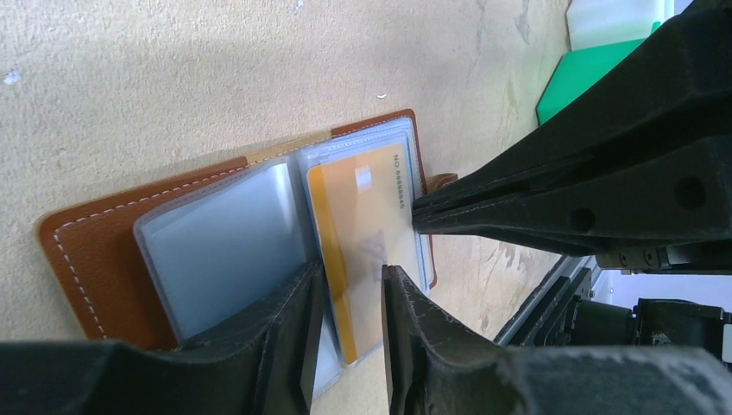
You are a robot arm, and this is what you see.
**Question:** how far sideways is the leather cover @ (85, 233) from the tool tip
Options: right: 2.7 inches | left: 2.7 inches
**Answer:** left: 2.7 inches

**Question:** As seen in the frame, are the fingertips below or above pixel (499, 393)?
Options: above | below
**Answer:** above

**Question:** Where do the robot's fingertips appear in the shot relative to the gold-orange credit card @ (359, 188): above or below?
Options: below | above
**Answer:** below

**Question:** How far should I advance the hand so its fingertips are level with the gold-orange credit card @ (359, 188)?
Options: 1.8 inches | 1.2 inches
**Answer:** 1.2 inches

